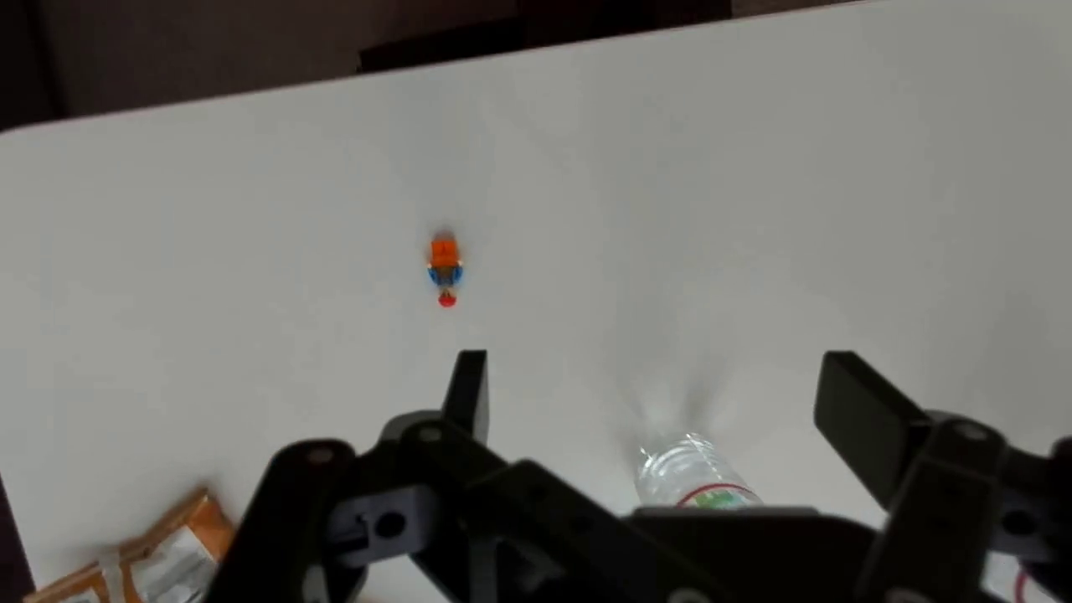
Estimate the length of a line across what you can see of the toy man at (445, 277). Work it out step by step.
True size: about 4.7 cm
Opposite edges: (445, 237), (445, 306)
Apparent size = 306 - 237 = 69 px
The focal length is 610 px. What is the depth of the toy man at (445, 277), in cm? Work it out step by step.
Distance = focal length * true size / apparent size = 610 * 4.7 / 69 = 41.6 cm
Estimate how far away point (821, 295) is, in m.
0.432
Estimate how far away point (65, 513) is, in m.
0.441
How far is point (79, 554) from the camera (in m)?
0.447
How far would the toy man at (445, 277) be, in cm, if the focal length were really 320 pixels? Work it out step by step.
Distance = focal length * true size / apparent size = 320 * 4.7 / 69 = 21.8 cm
